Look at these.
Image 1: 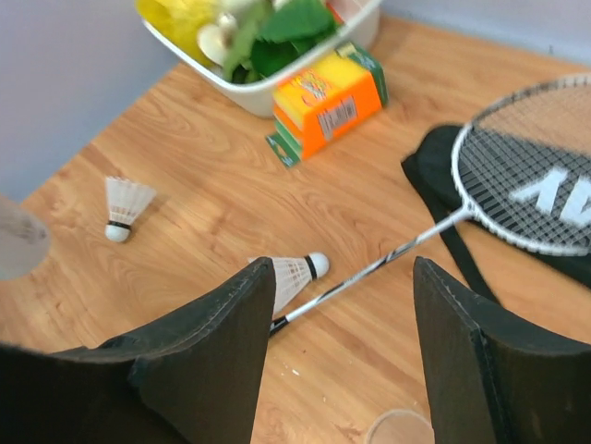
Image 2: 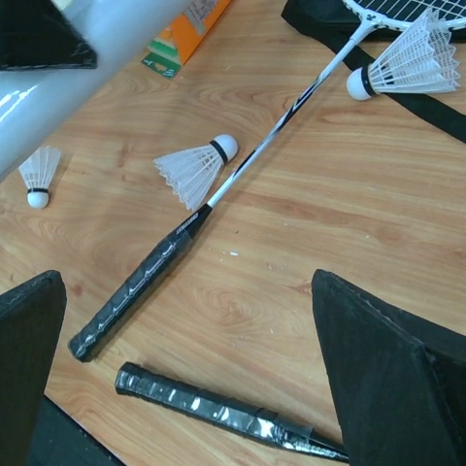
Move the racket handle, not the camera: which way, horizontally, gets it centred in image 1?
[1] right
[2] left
2
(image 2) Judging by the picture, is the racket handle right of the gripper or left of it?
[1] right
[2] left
2
